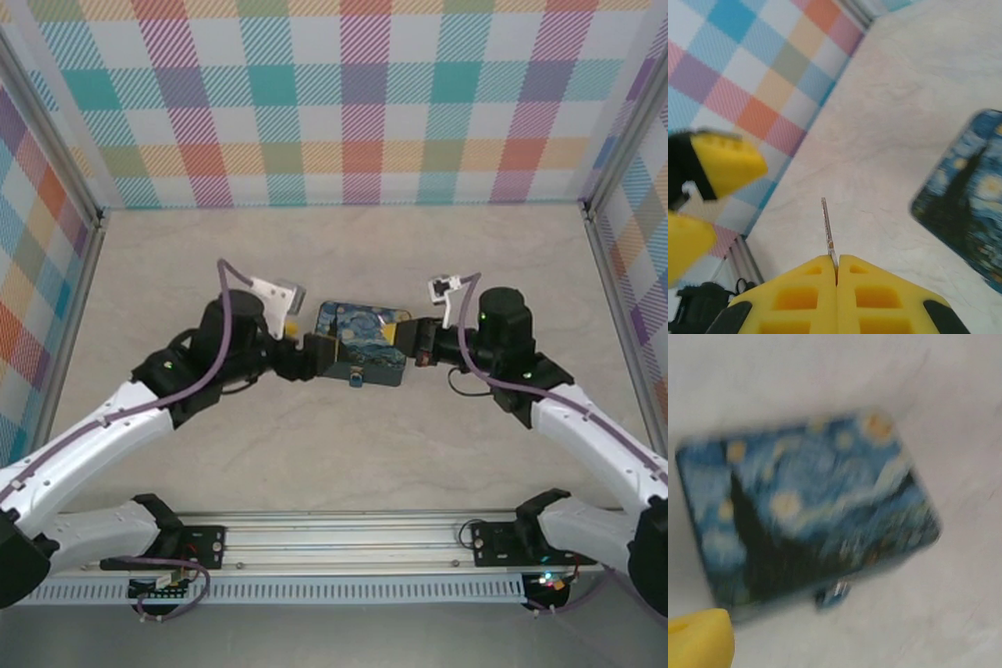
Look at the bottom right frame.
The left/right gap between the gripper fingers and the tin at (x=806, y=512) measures 56 mm to the left.
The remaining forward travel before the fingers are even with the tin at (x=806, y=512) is 172 mm.
